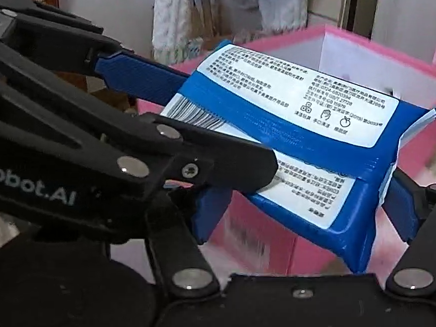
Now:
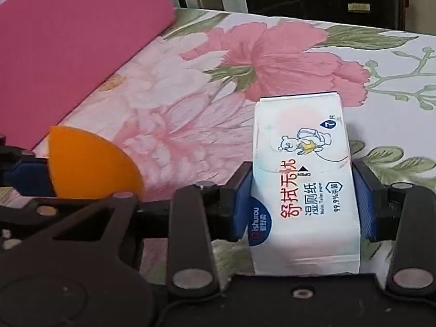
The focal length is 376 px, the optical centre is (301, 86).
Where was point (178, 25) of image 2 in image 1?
out of view
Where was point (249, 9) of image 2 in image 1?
hidden
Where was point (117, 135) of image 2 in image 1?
hidden
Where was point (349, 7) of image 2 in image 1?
out of view
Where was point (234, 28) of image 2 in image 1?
out of view
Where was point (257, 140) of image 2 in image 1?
out of view
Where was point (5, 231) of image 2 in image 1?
on the gripper
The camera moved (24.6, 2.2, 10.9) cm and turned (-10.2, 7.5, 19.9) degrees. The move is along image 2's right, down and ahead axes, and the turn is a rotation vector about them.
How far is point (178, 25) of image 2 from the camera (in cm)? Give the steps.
Match in image 1: out of view, so can't triangulate
Estimated depth ≈ 36.4 cm
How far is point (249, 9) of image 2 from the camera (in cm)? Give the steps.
Match in image 1: hidden, so can't triangulate
Estimated depth ≈ 86.7 cm
